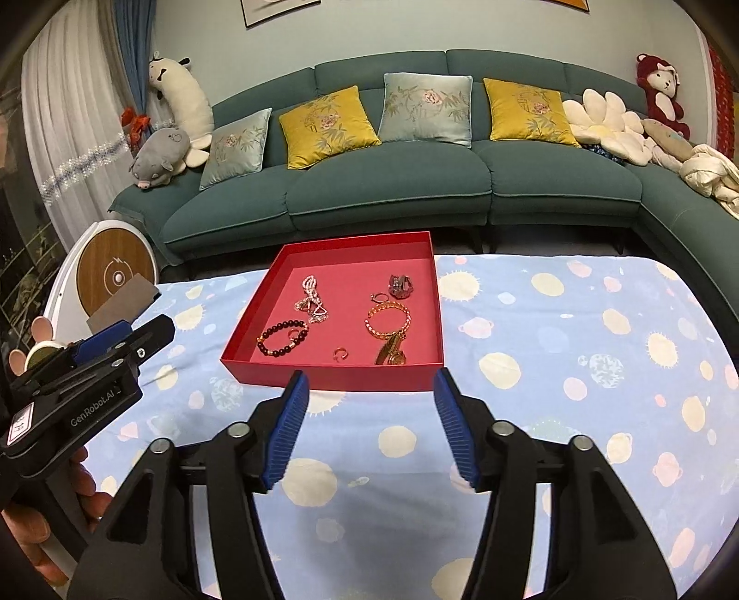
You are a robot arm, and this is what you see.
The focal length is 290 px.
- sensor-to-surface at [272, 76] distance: 124cm.
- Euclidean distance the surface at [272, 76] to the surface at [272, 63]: 9cm.
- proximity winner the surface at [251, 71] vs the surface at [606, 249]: The surface at [606, 249].
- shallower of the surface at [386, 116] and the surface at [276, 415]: The surface at [276, 415].
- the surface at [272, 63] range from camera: 118cm.
